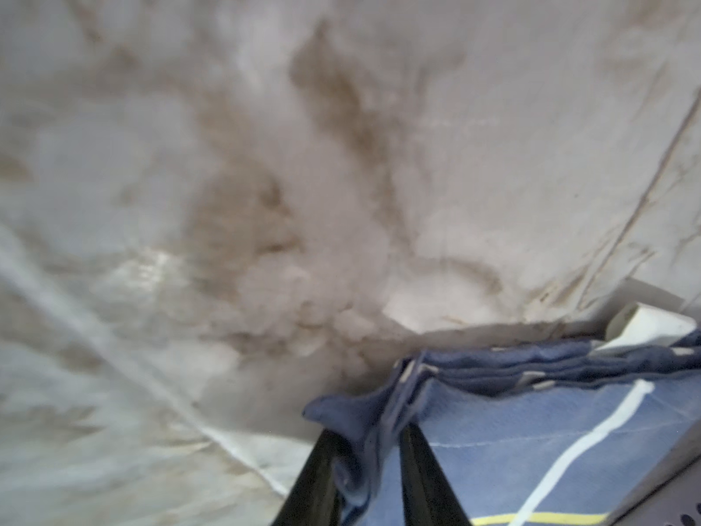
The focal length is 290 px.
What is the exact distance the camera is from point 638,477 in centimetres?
13.2

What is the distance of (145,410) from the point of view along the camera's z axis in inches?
2.93

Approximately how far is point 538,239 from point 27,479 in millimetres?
139

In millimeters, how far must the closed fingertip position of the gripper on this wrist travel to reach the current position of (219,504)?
56

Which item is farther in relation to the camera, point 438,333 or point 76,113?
point 438,333

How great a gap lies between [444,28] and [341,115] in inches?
0.84

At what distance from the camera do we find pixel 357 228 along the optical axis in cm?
6.2

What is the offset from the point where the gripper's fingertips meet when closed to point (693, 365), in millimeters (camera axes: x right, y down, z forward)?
(120, -16, 4)

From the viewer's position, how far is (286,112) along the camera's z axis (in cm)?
5.0

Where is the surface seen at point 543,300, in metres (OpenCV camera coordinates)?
(0.058, 0.010, 0.084)

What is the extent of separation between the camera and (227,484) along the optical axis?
0.10 m

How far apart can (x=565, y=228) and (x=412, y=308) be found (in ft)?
0.14

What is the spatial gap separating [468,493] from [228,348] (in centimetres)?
11.1

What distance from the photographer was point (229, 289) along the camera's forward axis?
0.06 metres

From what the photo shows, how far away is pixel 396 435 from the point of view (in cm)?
8.1

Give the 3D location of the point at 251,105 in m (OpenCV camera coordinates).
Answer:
(-0.015, -0.023, 0.048)

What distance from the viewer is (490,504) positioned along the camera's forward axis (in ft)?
0.40

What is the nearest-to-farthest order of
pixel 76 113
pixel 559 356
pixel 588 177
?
1. pixel 76 113
2. pixel 588 177
3. pixel 559 356

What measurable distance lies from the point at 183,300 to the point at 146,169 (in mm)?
24

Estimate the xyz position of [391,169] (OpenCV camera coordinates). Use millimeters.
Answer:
(8, -17, 57)

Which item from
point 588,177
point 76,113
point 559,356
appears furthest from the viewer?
point 559,356

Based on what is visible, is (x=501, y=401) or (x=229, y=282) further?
(x=501, y=401)

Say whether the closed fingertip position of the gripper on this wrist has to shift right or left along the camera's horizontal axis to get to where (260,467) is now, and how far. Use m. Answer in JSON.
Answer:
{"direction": "left", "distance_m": 0.036}

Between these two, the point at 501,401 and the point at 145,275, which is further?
the point at 501,401

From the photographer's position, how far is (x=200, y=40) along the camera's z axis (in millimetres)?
44

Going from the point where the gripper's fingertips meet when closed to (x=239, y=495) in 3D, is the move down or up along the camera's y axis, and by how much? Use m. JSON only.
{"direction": "down", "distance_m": 0.021}
